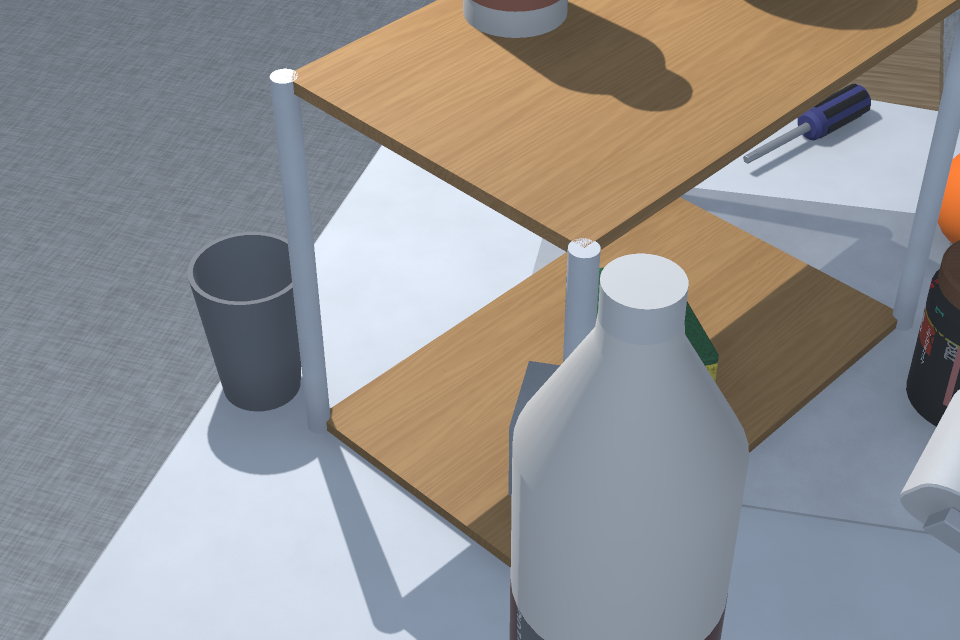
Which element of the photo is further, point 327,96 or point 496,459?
point 496,459

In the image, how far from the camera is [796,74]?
0.746 metres

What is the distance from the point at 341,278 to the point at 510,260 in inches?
4.49

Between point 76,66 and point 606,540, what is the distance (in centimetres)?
264.9

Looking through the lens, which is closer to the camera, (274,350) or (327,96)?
(327,96)

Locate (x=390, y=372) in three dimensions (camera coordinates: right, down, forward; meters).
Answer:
(-0.055, 0.032, 0.928)

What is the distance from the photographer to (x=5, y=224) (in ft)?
8.524

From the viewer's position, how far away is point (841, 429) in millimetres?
899

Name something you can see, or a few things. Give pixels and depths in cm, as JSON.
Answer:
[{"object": "screwdriver", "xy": [822, 118], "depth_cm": 111.6}]

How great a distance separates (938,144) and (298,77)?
0.376 metres

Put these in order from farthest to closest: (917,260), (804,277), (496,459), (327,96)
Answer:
(804,277) → (917,260) → (496,459) → (327,96)

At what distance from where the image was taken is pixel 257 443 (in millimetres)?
895

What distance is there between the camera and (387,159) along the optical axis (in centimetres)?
111.6

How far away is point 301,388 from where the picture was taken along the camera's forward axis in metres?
0.931

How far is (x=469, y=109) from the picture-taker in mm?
724

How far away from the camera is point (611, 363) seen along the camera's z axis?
525mm

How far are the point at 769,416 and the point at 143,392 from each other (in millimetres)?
1540

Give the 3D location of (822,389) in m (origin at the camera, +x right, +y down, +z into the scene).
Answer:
(0.208, 0.042, 0.924)
